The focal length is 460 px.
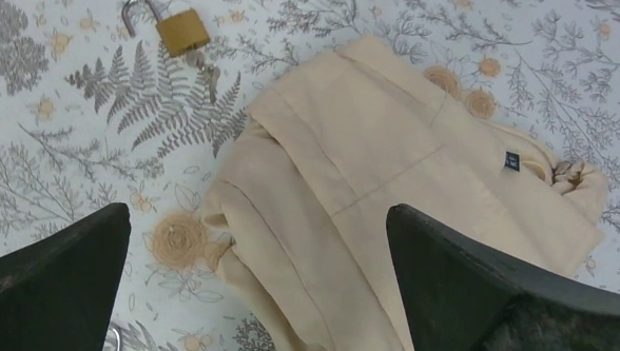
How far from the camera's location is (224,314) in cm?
35.1

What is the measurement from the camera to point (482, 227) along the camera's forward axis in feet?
1.12

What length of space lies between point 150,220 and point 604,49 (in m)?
0.46

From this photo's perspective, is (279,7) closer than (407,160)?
No

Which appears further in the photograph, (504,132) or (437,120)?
(504,132)

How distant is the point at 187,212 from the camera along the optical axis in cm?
35.7

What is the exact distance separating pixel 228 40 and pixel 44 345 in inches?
13.32

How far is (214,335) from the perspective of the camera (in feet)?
1.14

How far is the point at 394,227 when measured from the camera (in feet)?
0.48

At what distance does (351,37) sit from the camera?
415 mm

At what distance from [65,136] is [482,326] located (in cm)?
34.8

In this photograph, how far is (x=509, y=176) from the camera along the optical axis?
15.01 inches

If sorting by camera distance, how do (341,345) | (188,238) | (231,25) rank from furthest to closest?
(231,25) → (188,238) → (341,345)

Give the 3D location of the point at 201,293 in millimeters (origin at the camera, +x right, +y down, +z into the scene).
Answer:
(-84, 91, 349)

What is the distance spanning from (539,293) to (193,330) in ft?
1.01

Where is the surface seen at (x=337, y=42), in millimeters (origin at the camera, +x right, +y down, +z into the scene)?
(24, -120, 411)

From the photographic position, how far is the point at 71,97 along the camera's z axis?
352 millimetres

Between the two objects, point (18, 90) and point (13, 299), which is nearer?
point (13, 299)

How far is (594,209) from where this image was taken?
0.41 meters

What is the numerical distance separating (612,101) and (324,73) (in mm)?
291

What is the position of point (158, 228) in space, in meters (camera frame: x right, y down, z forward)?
(-0.120, 0.042, 0.350)

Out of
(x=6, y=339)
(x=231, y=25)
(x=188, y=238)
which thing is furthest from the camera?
(x=231, y=25)

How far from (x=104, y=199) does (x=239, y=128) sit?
12.3cm
